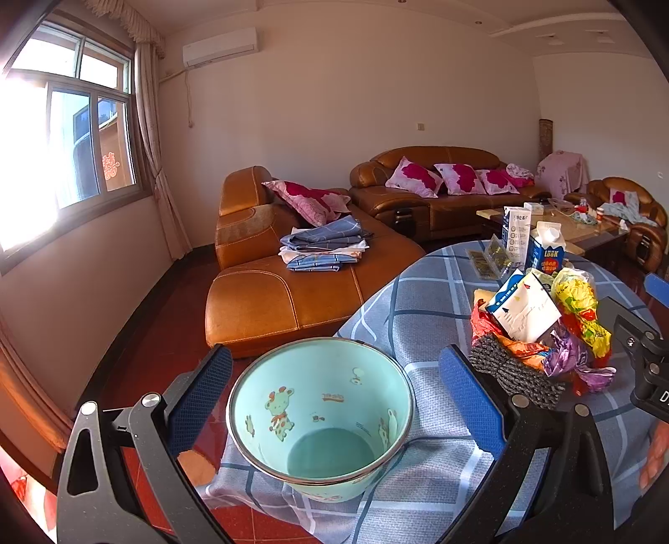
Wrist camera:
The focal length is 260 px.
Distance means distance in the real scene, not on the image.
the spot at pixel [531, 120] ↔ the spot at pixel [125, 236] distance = 525 cm
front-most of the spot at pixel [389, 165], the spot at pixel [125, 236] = The spot at pixel [125, 236]
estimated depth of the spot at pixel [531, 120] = 259 cm
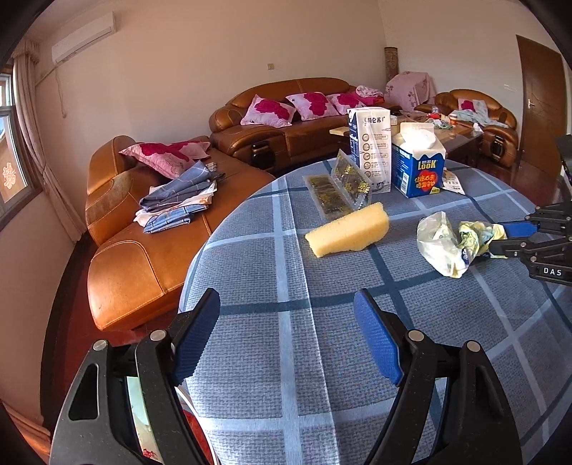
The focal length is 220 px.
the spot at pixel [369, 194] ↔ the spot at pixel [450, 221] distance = 12 cm
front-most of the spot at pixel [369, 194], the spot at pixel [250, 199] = The spot at pixel [369, 194]
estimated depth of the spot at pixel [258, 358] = 15 cm
